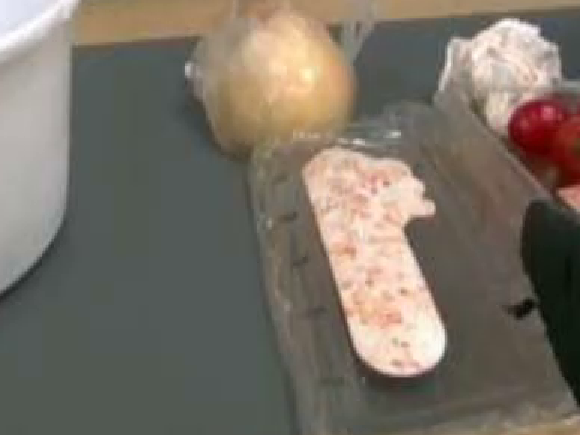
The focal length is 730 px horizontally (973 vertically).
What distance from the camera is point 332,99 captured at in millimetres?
424

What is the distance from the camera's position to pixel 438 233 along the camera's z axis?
353 millimetres

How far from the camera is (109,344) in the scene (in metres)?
0.295

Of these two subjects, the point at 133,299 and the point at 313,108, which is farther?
the point at 313,108

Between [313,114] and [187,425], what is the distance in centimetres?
19.2

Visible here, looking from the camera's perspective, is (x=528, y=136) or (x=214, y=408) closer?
(x=214, y=408)

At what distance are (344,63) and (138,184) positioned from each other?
0.135 m

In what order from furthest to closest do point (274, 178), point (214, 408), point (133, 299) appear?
point (274, 178) > point (133, 299) > point (214, 408)

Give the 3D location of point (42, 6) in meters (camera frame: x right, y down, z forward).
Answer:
(-0.135, -0.087, 0.383)

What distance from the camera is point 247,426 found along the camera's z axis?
0.868ft

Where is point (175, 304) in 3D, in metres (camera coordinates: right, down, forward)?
(-0.051, 0.029, 0.317)

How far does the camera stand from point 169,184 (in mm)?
401

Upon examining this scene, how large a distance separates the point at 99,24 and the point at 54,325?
1.239 ft

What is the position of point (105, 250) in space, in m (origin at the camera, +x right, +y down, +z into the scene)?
(-0.091, 0.012, 0.347)

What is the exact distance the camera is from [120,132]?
45.3 cm

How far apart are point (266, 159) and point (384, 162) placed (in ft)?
0.209

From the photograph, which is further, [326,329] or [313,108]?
[313,108]

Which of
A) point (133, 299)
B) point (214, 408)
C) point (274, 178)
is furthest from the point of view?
point (274, 178)

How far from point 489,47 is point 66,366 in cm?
29.8

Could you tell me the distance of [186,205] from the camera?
38.3 cm

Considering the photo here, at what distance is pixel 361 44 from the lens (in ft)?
1.736

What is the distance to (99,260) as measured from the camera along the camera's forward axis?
340 mm

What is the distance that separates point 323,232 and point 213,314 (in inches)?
2.60
